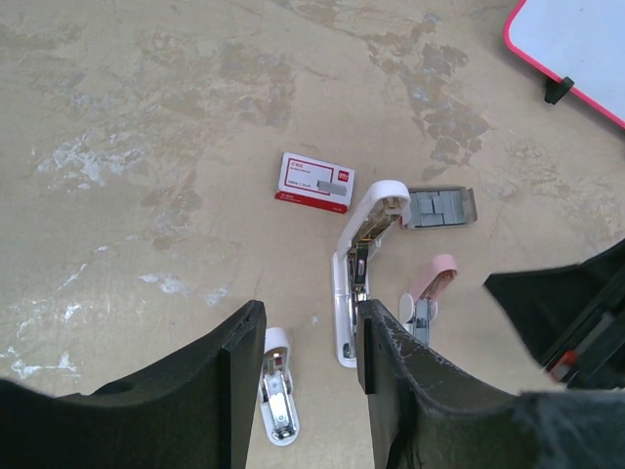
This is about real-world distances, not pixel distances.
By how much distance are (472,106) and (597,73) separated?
0.498 ft

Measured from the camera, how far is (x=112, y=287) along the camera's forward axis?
338 mm

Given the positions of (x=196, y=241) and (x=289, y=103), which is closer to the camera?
(x=196, y=241)

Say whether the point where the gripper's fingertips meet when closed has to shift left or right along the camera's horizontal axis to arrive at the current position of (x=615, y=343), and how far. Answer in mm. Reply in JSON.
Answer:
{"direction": "right", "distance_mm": 147}

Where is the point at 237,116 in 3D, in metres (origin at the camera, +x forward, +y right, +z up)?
(0.392, -0.068, 0.108)

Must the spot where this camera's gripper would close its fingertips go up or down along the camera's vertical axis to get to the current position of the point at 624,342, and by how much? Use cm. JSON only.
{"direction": "down", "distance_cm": 2.6}

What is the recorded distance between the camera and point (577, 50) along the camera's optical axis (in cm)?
45.0

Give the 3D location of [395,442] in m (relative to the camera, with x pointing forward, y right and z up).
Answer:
(0.076, 0.015, -0.038)

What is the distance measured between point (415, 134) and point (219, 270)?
9.62 inches

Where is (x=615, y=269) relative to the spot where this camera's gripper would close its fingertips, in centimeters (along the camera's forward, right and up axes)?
(5.9, 15.7, 0.8)

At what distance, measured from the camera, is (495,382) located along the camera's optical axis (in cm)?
40.8

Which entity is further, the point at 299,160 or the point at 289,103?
the point at 289,103

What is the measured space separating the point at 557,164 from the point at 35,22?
54.5cm

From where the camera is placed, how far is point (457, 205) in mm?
427

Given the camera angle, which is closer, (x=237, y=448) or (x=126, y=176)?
(x=237, y=448)

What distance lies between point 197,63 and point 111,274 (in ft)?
0.662

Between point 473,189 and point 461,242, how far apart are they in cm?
6.3

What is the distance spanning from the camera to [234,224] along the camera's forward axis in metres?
0.372

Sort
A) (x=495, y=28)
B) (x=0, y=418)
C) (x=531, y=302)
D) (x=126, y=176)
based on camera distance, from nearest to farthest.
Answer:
1. (x=0, y=418)
2. (x=531, y=302)
3. (x=126, y=176)
4. (x=495, y=28)

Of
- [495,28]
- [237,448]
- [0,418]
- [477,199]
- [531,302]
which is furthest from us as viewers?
[495,28]

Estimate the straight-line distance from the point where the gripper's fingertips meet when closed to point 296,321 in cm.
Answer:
22.8

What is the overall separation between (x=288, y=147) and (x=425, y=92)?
6.75 inches

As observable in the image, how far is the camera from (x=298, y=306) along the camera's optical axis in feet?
1.222

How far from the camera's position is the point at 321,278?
38.3cm

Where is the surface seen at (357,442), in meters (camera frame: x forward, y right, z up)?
(0.362, 0.040, -0.182)

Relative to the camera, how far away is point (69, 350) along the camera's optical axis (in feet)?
1.057

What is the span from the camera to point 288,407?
34.0cm
